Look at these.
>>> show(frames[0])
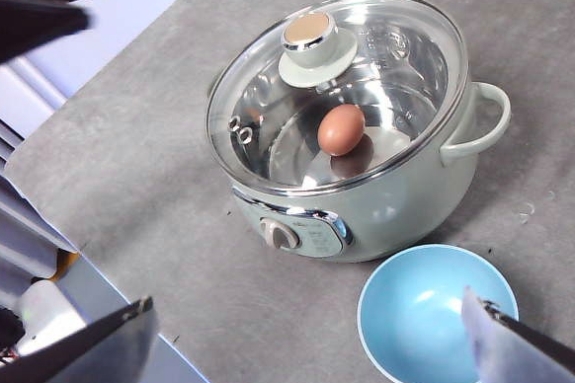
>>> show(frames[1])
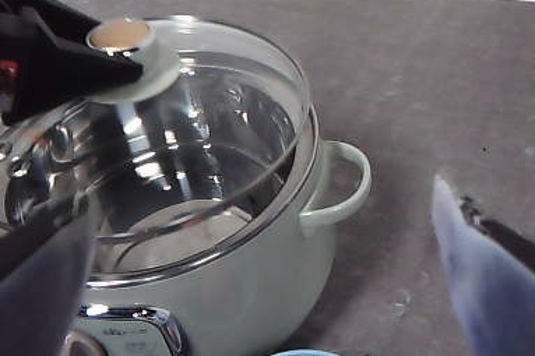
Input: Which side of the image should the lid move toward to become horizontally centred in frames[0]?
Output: left
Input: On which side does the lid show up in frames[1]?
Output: left
